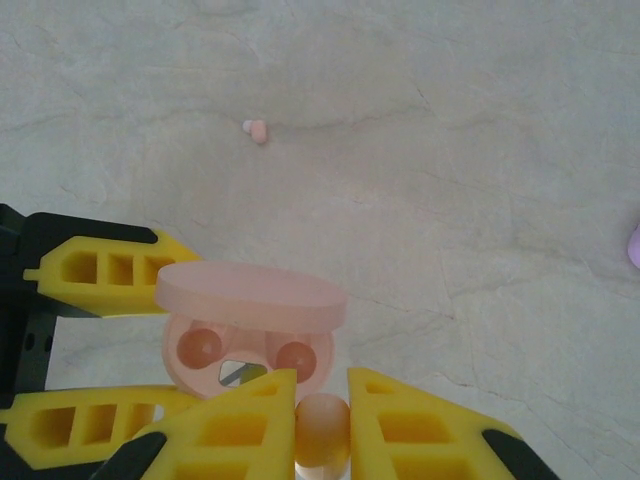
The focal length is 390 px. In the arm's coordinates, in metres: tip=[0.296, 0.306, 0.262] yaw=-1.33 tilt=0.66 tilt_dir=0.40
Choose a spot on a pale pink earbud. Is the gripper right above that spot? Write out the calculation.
Pale pink earbud: at (322, 432)
Where the gripper would land: (321, 389)
Error right in the image ≈ 0.001 m
Error up in the image ≈ -0.007 m
Image right, in the arm's axes = (cos(yaw), sin(yaw)) = (cos(-1.33), sin(-1.33)) = (0.238, -0.971)
Image up, in the arm's axes = (-sin(yaw), cos(yaw)) = (0.971, 0.238)
Move = error right × image right + error up × image up = 0.001 × (0.238, -0.971) + (-0.007) × (0.971, 0.238) = (-0.007, -0.003) m
Target = tip + move = (0.296, 0.306) + (-0.007, -0.003) = (0.289, 0.303) m
Length of the move = √((-0.007)² + (-0.003)²) = 0.008 m
Lined up (within 0.02 m)? 0.008 < 0.02, so yes
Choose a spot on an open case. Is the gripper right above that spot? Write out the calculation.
Open case: at (248, 350)
Where the gripper would land: (321, 389)
Error right in the image ≈ -0.029 m
Error up in the image ≈ 0.006 m
Image right, in the arm's axes = (cos(yaw), sin(yaw)) = (cos(-1.33), sin(-1.33)) = (0.238, -0.971)
Image up, in the arm's axes = (-sin(yaw), cos(yaw)) = (0.971, 0.238)
Move = error right × image right + error up × image up = -0.029 × (0.238, -0.971) + 0.006 × (0.971, 0.238) = (-0.001, 0.030) m
Target = tip + move = (0.296, 0.306) + (-0.001, 0.030) = (0.295, 0.336) m
Length of the move = √((-0.001)² + 0.030²) = 0.030 m
Lined up (within 0.02 m)? 0.030 ≥ 0.02, so no
